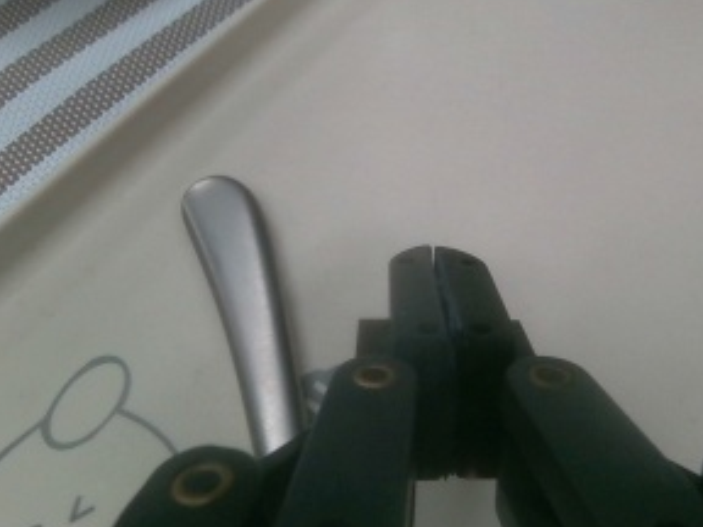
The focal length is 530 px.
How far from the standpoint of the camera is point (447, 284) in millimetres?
88

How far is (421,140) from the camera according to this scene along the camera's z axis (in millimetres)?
144

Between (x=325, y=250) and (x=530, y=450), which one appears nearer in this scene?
(x=530, y=450)

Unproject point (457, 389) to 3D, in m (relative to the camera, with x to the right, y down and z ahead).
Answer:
(0.015, 0.018, 0.076)

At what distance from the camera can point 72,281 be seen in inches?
5.18

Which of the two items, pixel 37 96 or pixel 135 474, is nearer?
pixel 135 474

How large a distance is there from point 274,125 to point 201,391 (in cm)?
7.2

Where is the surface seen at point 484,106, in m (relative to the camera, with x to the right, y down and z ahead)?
(0.038, -0.045, 0.148)

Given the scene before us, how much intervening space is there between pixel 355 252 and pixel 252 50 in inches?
2.62

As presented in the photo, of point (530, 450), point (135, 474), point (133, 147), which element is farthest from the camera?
point (133, 147)

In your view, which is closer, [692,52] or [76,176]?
[76,176]

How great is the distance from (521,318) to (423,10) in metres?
0.098

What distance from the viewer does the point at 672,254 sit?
0.436 feet

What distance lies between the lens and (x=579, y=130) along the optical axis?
0.145 meters

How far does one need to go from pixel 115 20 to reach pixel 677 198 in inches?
6.69

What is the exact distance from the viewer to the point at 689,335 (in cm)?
12.6

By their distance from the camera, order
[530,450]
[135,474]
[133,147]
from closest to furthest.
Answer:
[530,450]
[135,474]
[133,147]

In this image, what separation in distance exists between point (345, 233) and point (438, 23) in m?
0.074

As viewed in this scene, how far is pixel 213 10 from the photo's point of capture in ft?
0.534

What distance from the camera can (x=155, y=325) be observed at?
0.128 m

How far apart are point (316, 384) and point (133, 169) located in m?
0.073

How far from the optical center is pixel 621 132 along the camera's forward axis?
0.145 m

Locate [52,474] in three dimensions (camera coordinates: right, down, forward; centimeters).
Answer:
(-6.4, 4.5, 11.7)
